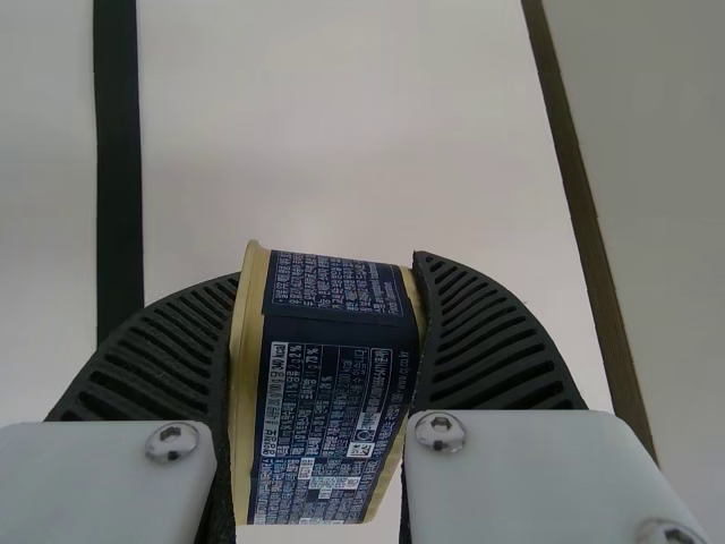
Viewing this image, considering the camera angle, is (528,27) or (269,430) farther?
(528,27)

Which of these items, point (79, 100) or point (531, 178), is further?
point (531, 178)

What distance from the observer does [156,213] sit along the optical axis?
0.835ft

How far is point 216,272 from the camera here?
256mm

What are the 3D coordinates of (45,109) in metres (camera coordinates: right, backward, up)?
(-0.182, -0.252, 0.093)

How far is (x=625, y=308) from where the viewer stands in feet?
1.062

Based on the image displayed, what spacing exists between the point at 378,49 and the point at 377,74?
2.0 cm

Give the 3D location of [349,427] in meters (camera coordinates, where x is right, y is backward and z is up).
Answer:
(-0.003, -0.105, -0.037)

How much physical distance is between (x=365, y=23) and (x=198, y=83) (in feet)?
0.411

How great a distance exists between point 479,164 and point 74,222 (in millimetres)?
256

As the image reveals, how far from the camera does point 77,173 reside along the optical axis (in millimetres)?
249

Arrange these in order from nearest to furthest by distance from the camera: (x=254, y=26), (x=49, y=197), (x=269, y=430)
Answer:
(x=269, y=430), (x=49, y=197), (x=254, y=26)

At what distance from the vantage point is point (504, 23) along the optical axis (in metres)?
0.345

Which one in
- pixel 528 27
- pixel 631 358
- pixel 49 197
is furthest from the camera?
pixel 528 27

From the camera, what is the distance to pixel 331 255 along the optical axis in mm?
274

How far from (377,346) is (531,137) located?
0.940ft

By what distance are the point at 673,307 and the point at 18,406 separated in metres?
0.426

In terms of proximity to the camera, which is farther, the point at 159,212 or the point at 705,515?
the point at 705,515

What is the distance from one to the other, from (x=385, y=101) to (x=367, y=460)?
0.834 ft

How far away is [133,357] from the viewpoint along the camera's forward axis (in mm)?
83

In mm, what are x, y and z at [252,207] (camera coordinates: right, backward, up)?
(-67, -268, 38)

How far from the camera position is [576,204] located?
1.080 feet

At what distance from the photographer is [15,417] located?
21.9 centimetres
